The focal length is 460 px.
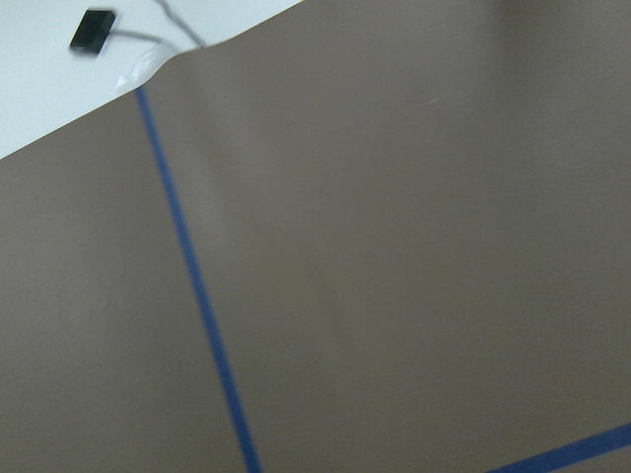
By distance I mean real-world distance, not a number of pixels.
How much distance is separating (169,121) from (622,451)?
407 mm

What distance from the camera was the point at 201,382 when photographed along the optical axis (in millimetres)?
324

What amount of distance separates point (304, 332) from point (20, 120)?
0.525m

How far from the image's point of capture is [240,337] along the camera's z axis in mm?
328

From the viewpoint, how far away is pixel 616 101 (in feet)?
1.034

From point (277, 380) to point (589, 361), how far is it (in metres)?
0.193

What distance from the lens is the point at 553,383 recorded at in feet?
0.885

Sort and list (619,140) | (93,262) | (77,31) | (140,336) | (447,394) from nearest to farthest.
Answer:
1. (447,394)
2. (619,140)
3. (140,336)
4. (93,262)
5. (77,31)

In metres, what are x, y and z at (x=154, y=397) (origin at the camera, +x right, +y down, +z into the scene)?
(-0.116, 0.115, 0.329)

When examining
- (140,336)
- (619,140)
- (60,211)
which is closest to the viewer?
(619,140)

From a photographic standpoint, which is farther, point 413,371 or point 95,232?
point 95,232

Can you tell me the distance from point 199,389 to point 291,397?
68mm

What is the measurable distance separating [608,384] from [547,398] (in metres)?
0.035

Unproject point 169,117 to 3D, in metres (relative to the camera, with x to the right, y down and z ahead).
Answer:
(-0.132, -0.109, 0.412)

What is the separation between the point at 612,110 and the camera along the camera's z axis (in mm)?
313

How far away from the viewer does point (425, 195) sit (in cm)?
32.7

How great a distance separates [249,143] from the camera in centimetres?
38.0

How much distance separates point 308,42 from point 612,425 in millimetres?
356

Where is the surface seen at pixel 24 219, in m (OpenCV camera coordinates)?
(-0.266, -0.018, 0.416)

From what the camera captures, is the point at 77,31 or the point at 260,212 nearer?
the point at 260,212

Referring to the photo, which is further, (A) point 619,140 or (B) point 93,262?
(B) point 93,262

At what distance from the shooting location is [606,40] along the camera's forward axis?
1.084 feet

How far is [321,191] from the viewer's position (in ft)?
1.144
